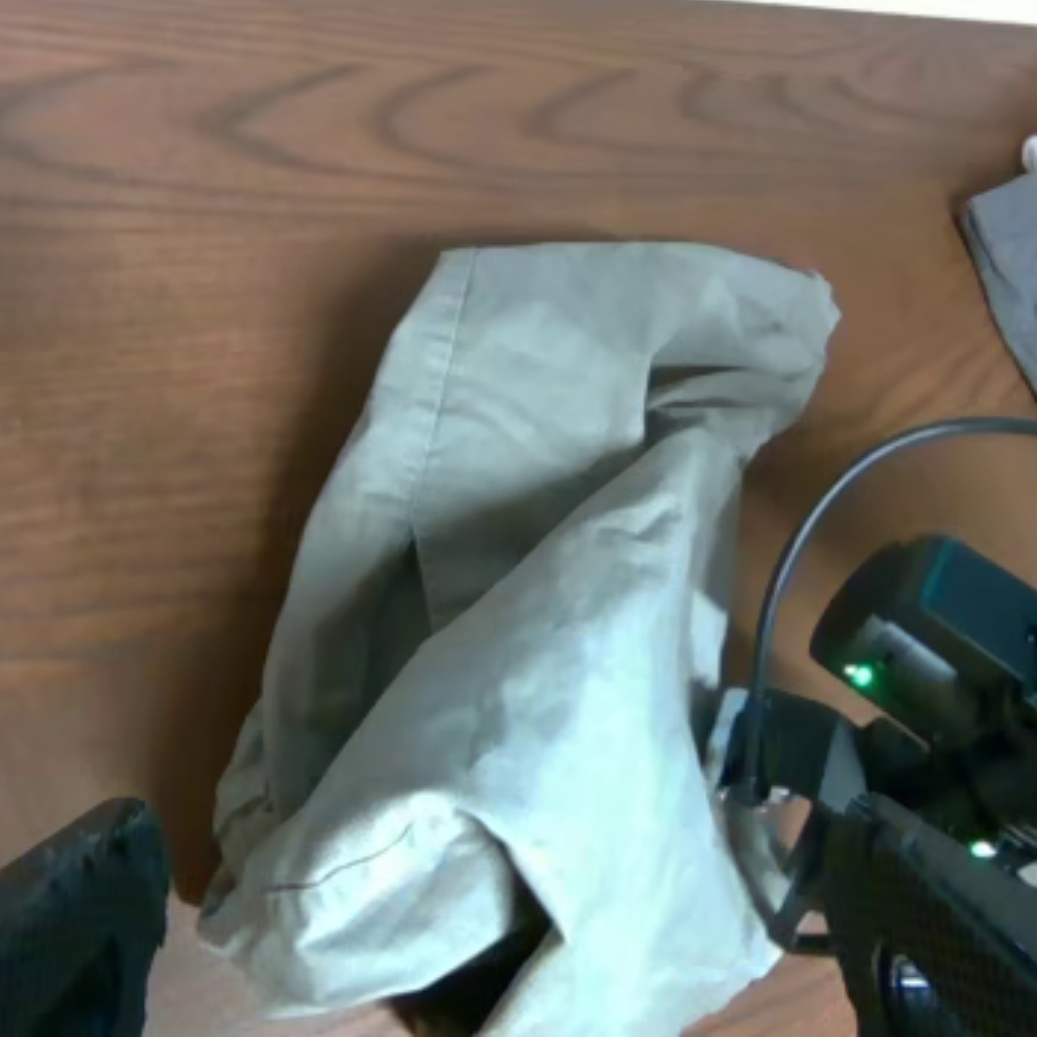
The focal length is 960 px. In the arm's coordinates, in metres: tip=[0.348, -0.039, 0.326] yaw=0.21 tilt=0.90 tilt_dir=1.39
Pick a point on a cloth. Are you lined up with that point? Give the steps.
Cloth: at (568, 624)
Going straight down, the gripper lands at: (118, 852)
Offset right in the image: about 0.130 m
Offset up in the image: about 0.081 m
Image right, in the arm's axes = (cos(yaw), sin(yaw)) = (cos(0.21), sin(0.21)) = (0.978, 0.208)
Image up, in the arm's axes = (-sin(yaw), cos(yaw)) = (-0.208, 0.978)
Move = offset right * image right + offset up * image up = 0.130 * (0.978, 0.208) + 0.081 * (-0.208, 0.978) = (0.110, 0.106) m
Target = tip + move = (0.348, -0.039) + (0.110, 0.106) = (0.458, 0.067) m
Distance to move = sqrt(0.110^2 + 0.106^2) = 0.153 m
Lined up (within 0.02 m)? 0.153 >= 0.02, so no
